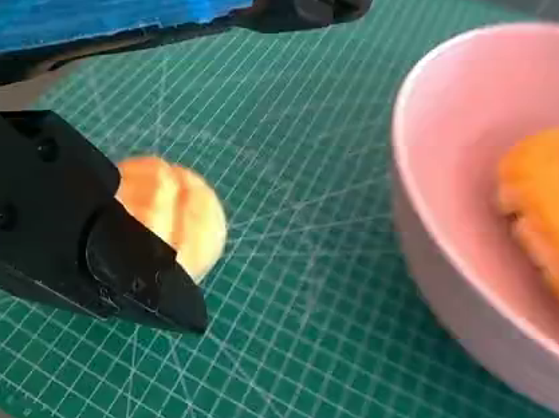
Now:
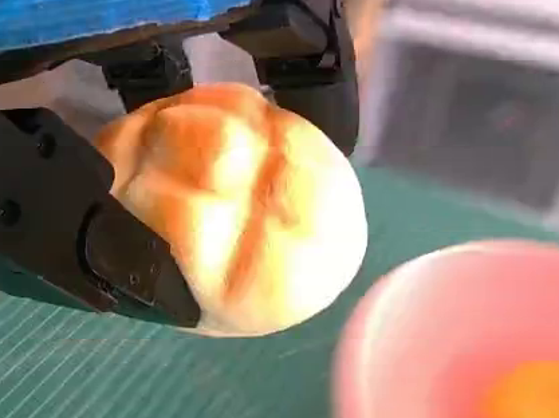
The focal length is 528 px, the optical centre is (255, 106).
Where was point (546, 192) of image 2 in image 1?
out of view
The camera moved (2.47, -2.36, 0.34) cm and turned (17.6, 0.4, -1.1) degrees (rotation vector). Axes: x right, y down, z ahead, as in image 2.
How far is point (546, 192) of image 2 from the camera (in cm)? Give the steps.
In image 1: out of view, so can't triangulate
Depth by eye ≈ 130.1 cm
